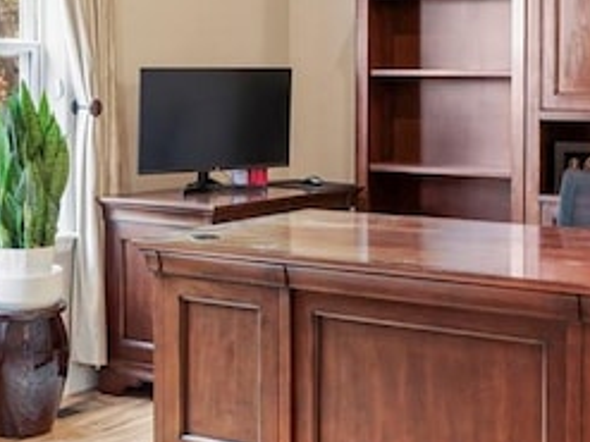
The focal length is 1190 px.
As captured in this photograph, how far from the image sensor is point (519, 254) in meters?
3.16

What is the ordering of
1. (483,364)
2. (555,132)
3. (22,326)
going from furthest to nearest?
(555,132)
(22,326)
(483,364)

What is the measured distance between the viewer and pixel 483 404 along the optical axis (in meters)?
2.98

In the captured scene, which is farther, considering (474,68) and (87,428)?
(474,68)

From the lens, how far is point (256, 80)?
16.4 feet

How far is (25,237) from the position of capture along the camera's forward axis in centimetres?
421

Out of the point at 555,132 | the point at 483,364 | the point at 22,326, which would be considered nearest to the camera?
the point at 483,364

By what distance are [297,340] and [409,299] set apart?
1.24ft

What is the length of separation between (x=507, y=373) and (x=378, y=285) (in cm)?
39

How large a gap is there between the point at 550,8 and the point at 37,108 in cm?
207

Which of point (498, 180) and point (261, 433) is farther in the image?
point (498, 180)

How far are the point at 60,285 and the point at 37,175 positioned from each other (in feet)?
1.39

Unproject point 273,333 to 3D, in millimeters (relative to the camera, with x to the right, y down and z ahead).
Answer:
(-58, 302, 3296)

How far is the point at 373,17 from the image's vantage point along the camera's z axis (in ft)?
17.7

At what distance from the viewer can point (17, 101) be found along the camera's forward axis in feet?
13.5

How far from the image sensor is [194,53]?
5.36 m

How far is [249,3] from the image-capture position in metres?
5.65

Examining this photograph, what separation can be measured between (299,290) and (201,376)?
0.44 meters

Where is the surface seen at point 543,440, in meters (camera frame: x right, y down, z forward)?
(0.59, 0.52, 2.90)

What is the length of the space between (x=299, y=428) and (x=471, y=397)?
531 mm

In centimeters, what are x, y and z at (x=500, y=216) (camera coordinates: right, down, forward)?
(93, -2, 542)

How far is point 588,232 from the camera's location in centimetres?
352
